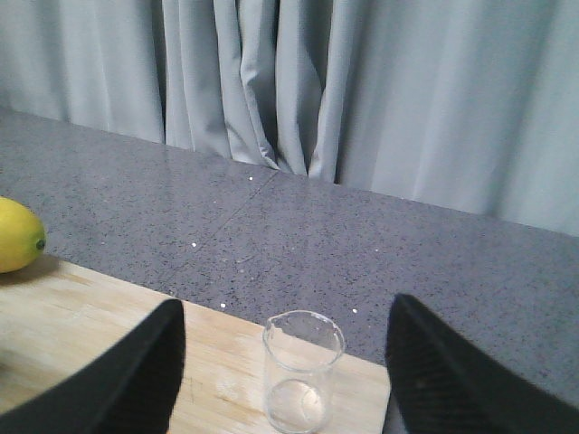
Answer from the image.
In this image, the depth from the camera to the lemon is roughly 36.1 centimetres.
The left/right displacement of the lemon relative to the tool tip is 21.5 centimetres to the left.
